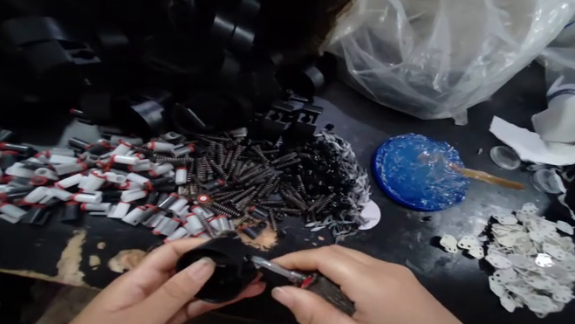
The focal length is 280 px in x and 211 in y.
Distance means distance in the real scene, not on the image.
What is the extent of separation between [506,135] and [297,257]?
1.370ft

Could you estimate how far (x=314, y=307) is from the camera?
0.153 meters

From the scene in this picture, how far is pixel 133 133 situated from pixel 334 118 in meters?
0.219

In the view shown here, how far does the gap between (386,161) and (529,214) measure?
0.723 feet

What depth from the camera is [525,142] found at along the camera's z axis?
397mm

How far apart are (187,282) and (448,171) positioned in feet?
0.932

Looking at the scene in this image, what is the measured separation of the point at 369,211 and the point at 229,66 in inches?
9.07

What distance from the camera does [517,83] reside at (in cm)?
50.7

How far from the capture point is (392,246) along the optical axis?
0.911 feet

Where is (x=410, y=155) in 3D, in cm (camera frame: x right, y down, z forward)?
(14.2, -1.0, 31.0)

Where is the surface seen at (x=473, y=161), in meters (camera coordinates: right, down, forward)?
(0.260, -0.002, 0.364)

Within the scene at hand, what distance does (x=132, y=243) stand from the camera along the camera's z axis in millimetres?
240

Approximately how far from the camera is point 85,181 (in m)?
0.239

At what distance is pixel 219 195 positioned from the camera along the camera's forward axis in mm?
266

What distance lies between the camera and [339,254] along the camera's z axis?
16.8 cm

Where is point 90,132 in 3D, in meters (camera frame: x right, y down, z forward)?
(-0.175, -0.036, 0.274)

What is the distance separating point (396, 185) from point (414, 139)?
84 millimetres

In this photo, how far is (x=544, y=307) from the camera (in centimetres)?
26.3
